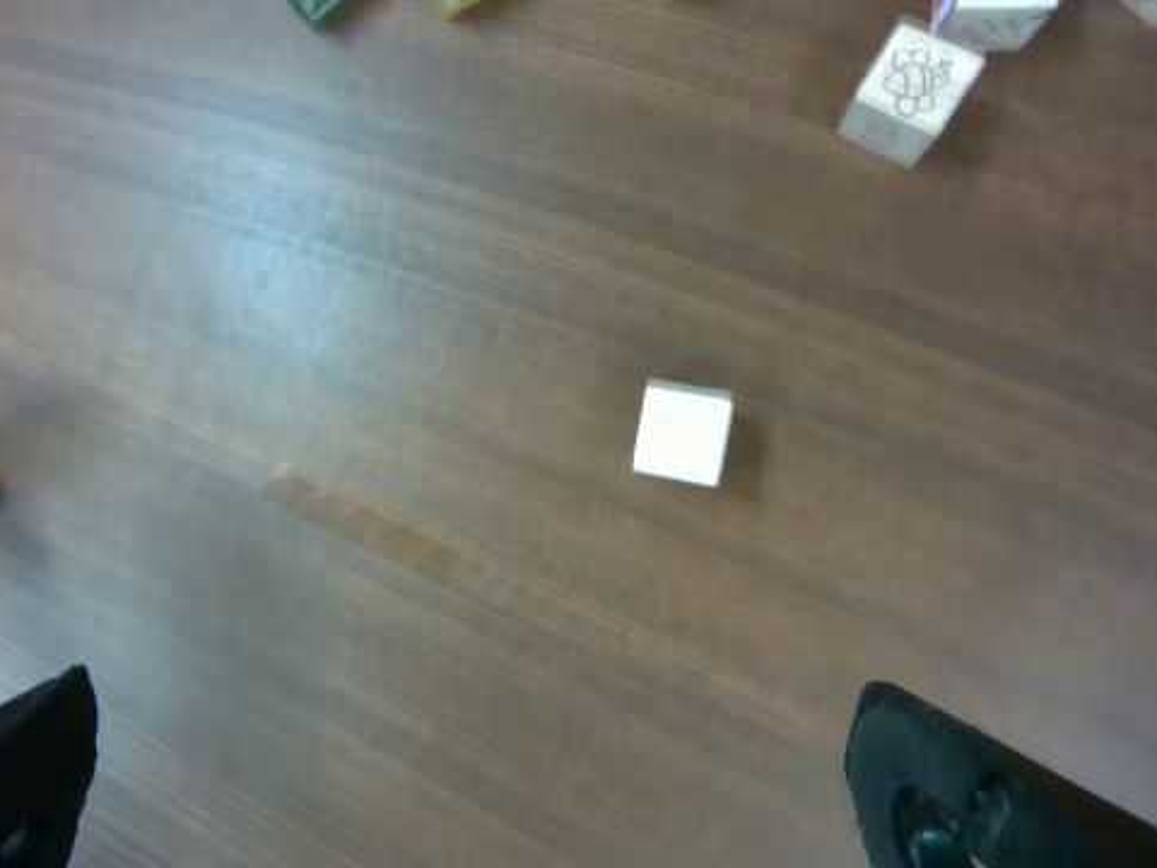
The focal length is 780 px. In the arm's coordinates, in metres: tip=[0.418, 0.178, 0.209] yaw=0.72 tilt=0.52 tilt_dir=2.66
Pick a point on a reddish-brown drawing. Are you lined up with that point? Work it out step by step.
Reddish-brown drawing: at (917, 80)
Where the gripper would land: (587, 550)
Error right in the picture ≈ 0.113 m
Error up in the picture ≈ 0.165 m
Picture right, in the arm's axes = (cos(yaw), sin(yaw)) = (cos(0.72), sin(0.72)) = (0.752, 0.659)
Picture up, in the arm's axes = (-sin(yaw), cos(yaw)) = (-0.659, 0.752)
Move = error right × picture right + error up × picture up = 0.113 × (0.752, 0.659) + 0.165 × (-0.659, 0.752) = (-0.024, 0.199) m
Goal = tip + move = (0.418, 0.178) + (-0.024, 0.199) = (0.394, 0.377) m
Distance to move = √((-0.024)² + 0.199²) = 0.200 m
Lined up (within 0.02 m)? 0.200 ≥ 0.02, so no
